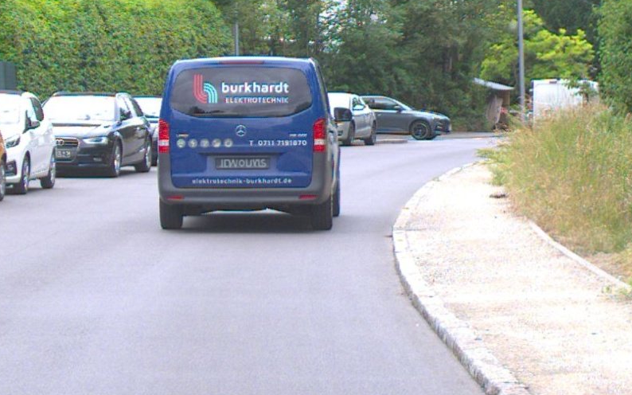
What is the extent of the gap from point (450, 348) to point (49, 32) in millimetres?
38610

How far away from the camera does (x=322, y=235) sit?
27974 mm

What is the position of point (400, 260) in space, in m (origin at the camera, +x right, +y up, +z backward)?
(0.77, -0.56, -24.72)

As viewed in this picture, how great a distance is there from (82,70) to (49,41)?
278cm

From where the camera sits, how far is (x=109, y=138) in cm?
4551

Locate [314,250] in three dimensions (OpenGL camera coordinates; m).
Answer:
(-0.02, -0.50, -26.14)

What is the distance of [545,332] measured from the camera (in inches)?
655

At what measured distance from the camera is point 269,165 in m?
28.3

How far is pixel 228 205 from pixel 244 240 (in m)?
0.85

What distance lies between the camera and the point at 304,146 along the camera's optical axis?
28.1m

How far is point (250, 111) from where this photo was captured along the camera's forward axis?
28124 mm

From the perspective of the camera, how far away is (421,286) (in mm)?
21310

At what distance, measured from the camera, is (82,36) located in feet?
187

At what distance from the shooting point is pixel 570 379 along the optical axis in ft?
46.5

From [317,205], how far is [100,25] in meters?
31.0

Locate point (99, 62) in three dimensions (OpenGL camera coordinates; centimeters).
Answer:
(-465, 287, -5841)
